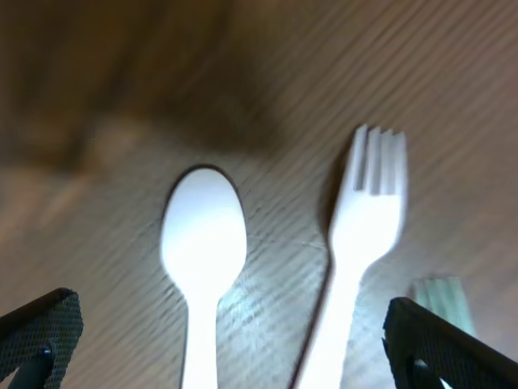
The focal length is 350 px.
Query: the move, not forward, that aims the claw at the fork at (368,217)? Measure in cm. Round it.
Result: Getting the TCP in line with the fork at (368,217) takes 5 centimetres right and 1 centimetre up.
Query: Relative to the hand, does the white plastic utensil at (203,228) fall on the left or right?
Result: The white plastic utensil at (203,228) lies to the gripper's left.
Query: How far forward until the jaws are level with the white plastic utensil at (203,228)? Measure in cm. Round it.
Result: In the pointing direction, the distance still to close between the jaws and the white plastic utensil at (203,228) is 5 centimetres.
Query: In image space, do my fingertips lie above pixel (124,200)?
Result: No.
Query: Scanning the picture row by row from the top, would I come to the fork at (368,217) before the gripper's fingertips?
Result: Yes.
